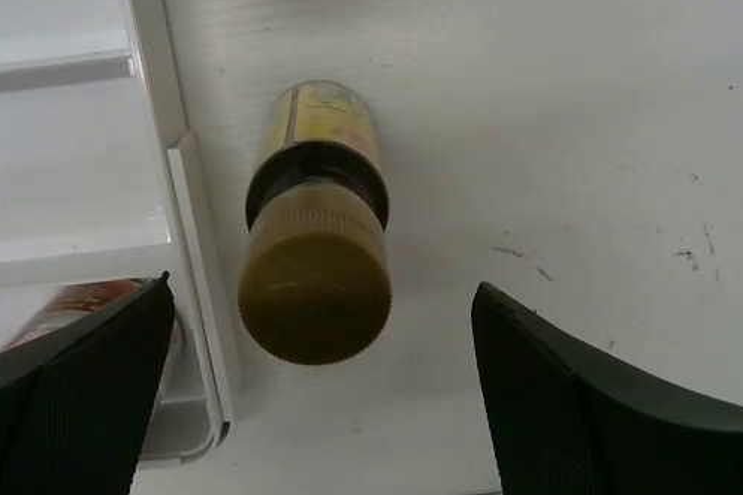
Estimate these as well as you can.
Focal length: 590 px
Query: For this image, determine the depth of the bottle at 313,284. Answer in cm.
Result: Around 10 cm
